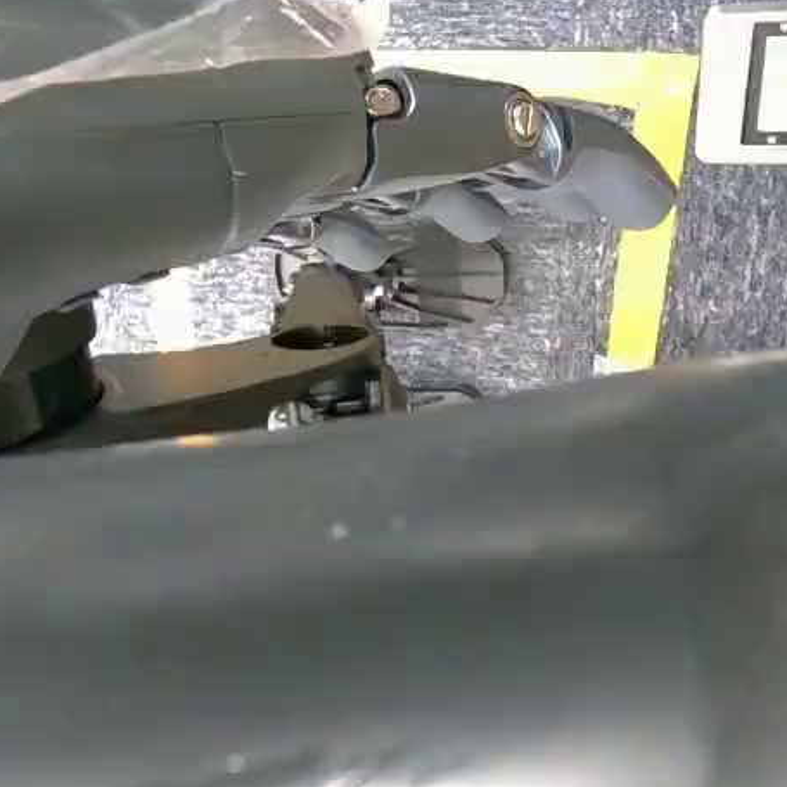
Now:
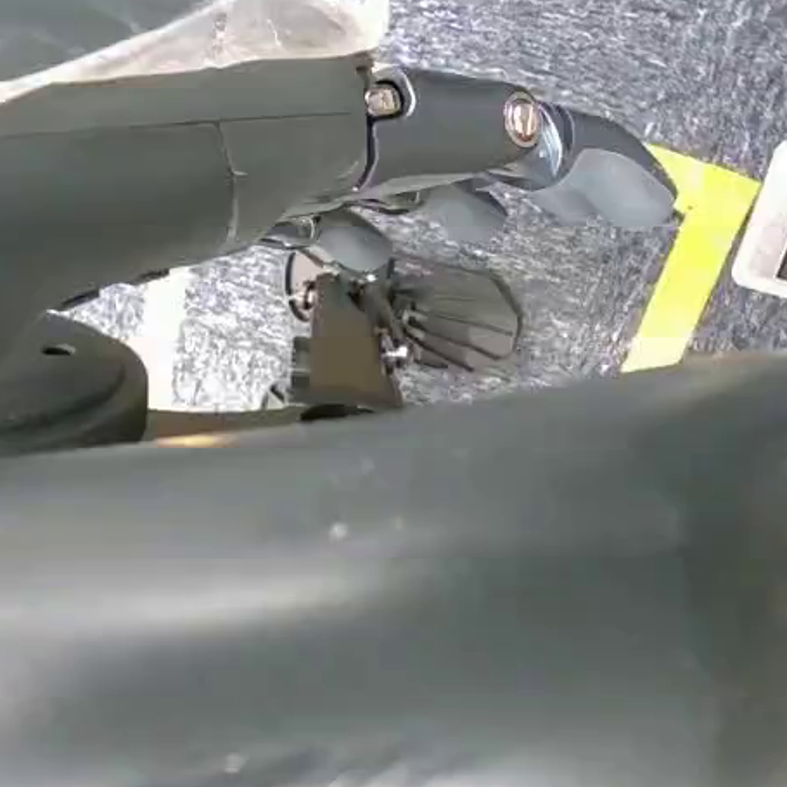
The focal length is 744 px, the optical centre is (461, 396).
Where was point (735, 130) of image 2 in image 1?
[661, 12]
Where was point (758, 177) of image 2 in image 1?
[695, 50]
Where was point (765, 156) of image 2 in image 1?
[696, 28]
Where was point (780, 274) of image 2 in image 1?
[744, 139]
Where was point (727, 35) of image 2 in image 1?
out of view
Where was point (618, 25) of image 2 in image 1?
out of view
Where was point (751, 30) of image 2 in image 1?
out of view
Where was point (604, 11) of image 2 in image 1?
out of view
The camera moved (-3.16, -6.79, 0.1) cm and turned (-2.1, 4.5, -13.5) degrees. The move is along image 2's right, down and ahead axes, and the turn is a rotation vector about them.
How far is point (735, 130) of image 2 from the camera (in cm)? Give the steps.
In image 1: (661, 12)
Lens distortion: small
Corrected for the turn = (661, 12) rotated by (2.1, -4.5, 13.5) degrees = (689, 37)
Shift in y = 37 − 130 = -93 px
Pixels from centre = 37 − 396 = -359 px
Depth = (focal length × move down − pixels from centre × move ahead) / shift = (744 × (-6.79) − (-359) × 0.1) / (-93) = (-5051.76 − (-35.9)) / (-93) = -5015.86 / (-93) = 53.9 cm
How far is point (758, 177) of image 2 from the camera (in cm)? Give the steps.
In image 1: (695, 50)
Lens distortion: small
Corrected for the turn = (695, 50) rotated by (2.1, -4.5, 13.5) degrees = (712, 83)
Shift in y = 83 − 177 = -94 px
Pixels from centre = 83 − 396 = -313 px
Depth = (focal length × move down − pixels from centre × move ahead) / shift = (744 × (-6.79) − (-313) × 0.1) / (-94) = (-5051.76 − (-31.3)) / (-94) = -5020.46 / (-94) = 53.4 cm
